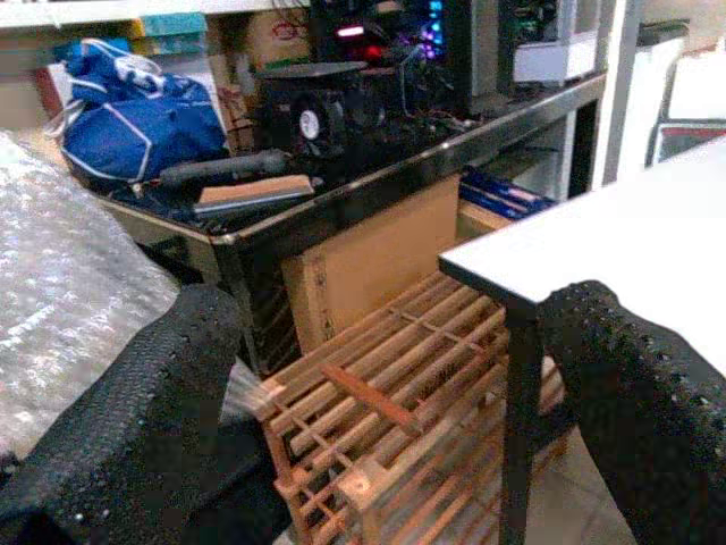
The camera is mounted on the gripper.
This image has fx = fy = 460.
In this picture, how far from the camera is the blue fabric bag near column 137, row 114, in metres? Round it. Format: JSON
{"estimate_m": 0.78}
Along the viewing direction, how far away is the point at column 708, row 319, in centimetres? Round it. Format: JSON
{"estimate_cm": 29}
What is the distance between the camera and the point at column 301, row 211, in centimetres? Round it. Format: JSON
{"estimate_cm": 60}
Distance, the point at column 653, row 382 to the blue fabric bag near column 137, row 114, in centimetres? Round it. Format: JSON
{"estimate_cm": 88}
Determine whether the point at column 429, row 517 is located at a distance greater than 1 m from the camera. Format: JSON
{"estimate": false}
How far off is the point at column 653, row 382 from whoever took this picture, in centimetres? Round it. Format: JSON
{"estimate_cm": 7}
